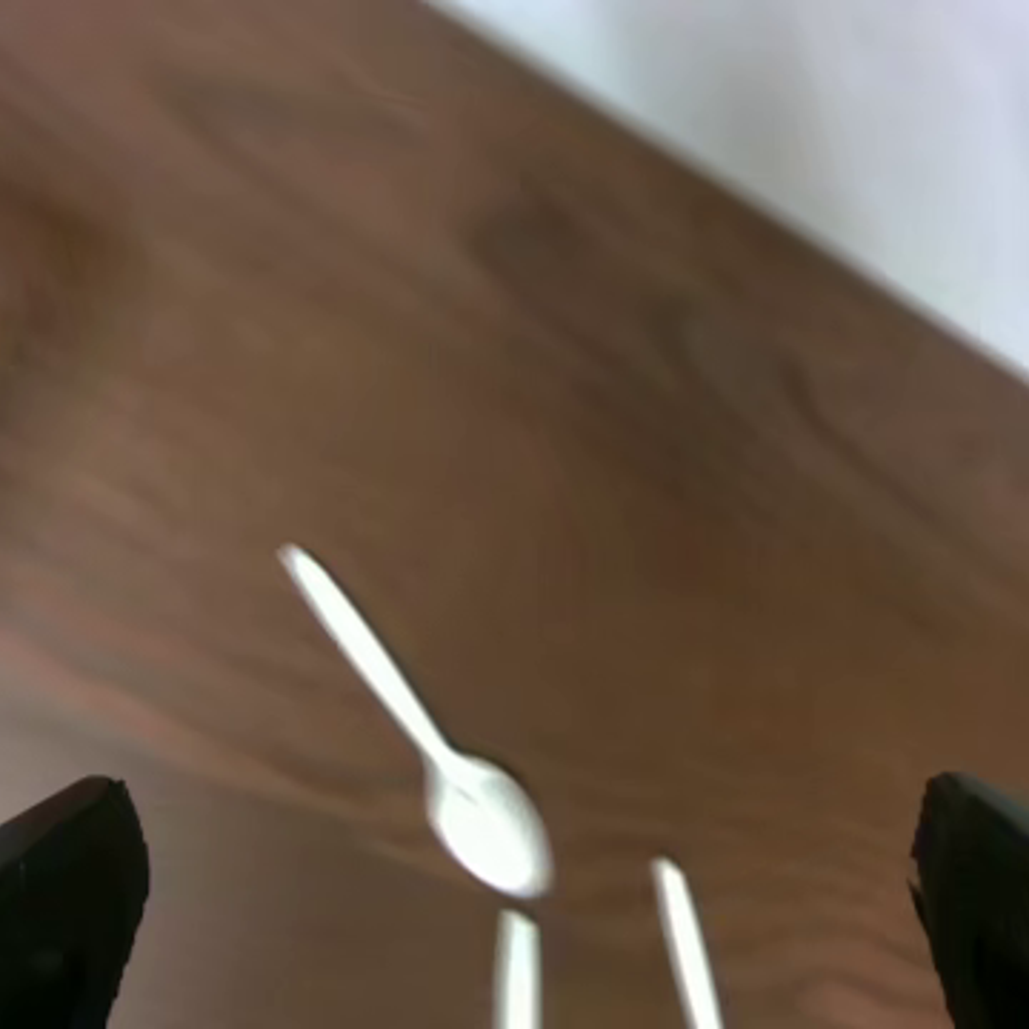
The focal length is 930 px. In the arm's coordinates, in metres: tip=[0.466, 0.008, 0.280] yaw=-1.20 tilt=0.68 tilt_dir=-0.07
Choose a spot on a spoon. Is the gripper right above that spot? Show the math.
Spoon: pixel (484, 818)
Spot straight below the gripper: (272, 718)
Offset right in the image ≈ 0.088 m
Offset up in the image ≈ -0.042 m
Image right, in the arm's axes = (cos(yaw), sin(yaw)) = (cos(-1.20), sin(-1.20)) = (0.362, -0.932)
Image up, in the arm's axes = (-sin(yaw), cos(yaw)) = (0.932, 0.362)
Move = offset right * image right + offset up * image up = 0.088 * (0.362, -0.932) + (-0.042) * (0.932, 0.362) = (-0.007, -0.097) m
New position = tip + move = (0.466, 0.008) + (-0.007, -0.097) = (0.459, -0.089) m
Distance to move = sqrt((-0.007)^2 + (-0.097)^2) = 0.097 m
Lined up (within 0.02 m)? 0.097 >= 0.02, so no
